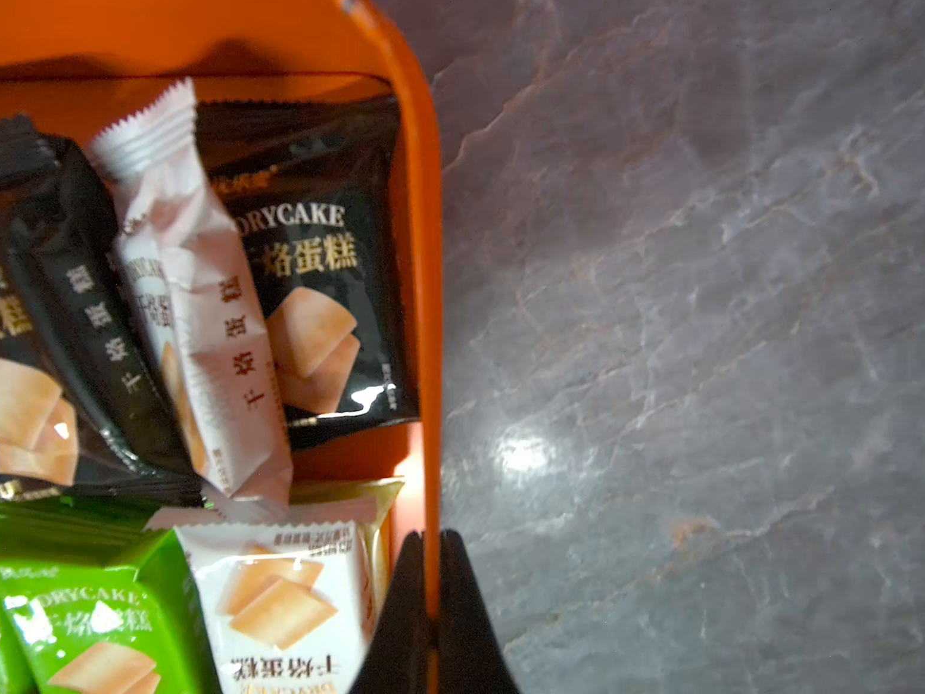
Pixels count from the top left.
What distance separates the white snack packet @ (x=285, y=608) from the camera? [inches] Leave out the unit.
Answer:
3.9
